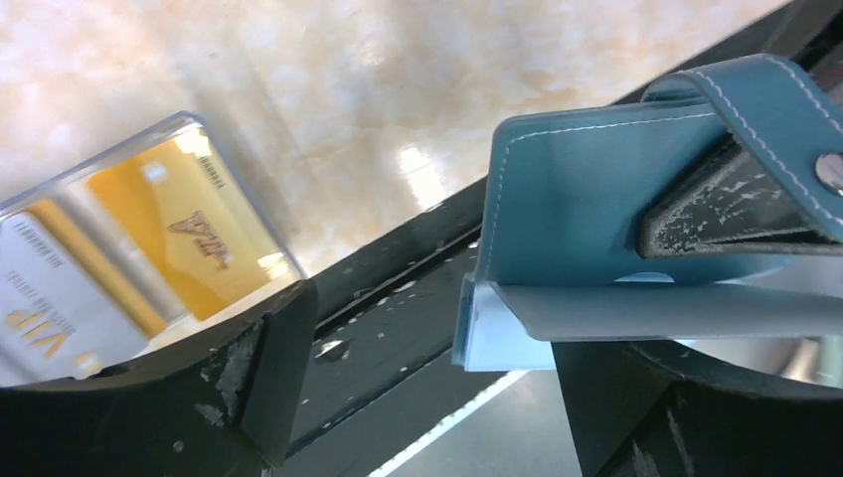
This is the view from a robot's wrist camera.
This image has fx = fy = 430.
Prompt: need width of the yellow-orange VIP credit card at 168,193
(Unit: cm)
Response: around 5.4 cm

